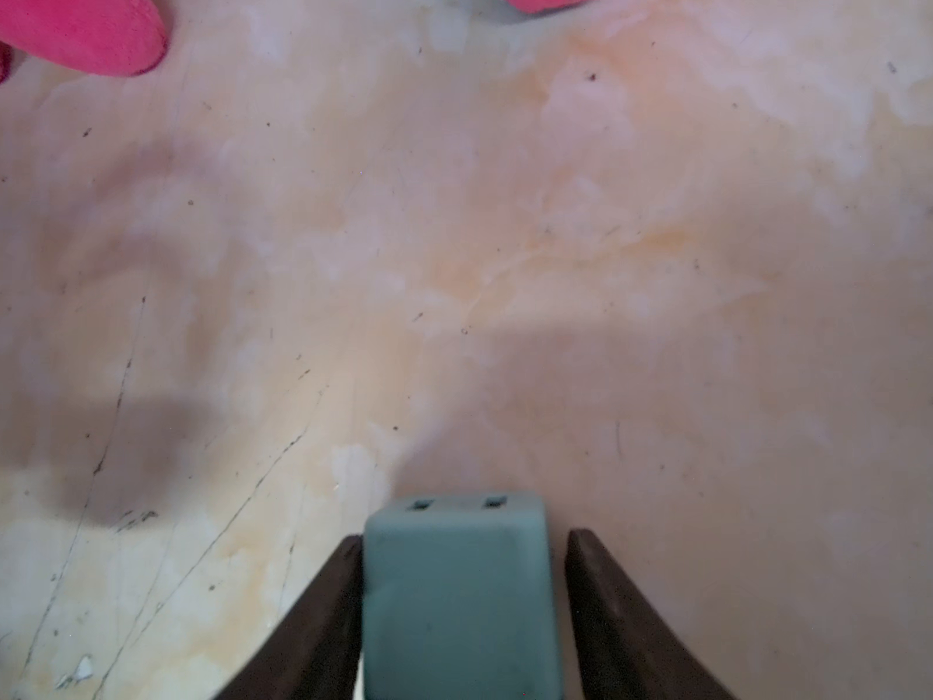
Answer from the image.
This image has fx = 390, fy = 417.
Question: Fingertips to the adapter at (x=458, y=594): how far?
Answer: 1.6 cm.

